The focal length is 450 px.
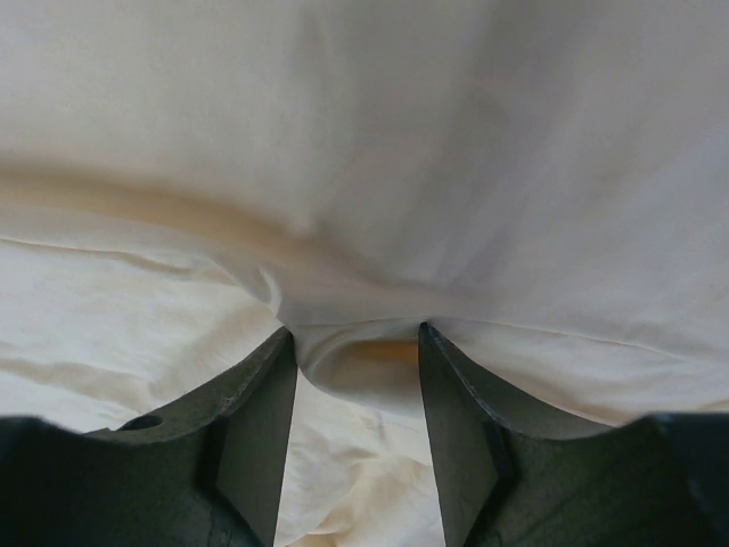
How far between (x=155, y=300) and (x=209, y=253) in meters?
0.046

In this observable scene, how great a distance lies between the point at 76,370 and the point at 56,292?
46mm

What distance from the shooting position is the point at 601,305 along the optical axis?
0.487 ft

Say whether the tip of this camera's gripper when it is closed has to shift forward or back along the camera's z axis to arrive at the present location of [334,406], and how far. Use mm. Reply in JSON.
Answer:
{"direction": "forward", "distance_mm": 41}

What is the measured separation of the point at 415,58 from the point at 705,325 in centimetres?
13.8

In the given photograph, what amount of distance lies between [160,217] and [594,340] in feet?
0.477

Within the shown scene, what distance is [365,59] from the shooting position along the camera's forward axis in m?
0.103

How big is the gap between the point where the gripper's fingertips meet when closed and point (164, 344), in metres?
0.075

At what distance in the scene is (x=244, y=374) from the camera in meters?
0.103

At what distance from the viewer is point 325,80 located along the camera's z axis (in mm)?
104

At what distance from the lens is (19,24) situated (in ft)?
0.321

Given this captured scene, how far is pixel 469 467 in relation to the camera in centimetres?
7.9

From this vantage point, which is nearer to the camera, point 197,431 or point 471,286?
point 197,431

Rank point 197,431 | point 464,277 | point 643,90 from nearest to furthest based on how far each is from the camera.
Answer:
point 197,431, point 643,90, point 464,277

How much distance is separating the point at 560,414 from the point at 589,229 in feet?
0.250

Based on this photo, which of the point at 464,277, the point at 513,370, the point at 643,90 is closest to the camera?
the point at 643,90

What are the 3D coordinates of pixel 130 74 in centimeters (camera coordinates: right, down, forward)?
(-5.5, -4.7, 10.4)

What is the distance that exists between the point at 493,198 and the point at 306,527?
0.194 meters

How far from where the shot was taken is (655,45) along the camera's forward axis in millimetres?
103

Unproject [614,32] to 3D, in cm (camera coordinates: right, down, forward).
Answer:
(5.8, -5.6, 10.1)

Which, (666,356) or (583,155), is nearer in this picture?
(583,155)

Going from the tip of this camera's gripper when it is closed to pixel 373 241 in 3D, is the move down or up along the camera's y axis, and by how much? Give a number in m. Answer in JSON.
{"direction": "up", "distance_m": 0.031}

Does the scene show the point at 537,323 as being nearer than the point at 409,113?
No

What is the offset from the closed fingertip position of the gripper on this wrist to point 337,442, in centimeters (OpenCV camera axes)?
(-1.0, 5.9, 6.2)

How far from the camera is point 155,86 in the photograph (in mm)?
105

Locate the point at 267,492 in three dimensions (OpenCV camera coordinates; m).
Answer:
(-0.022, 0.050, 0.101)

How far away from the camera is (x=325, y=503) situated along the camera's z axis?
230 millimetres
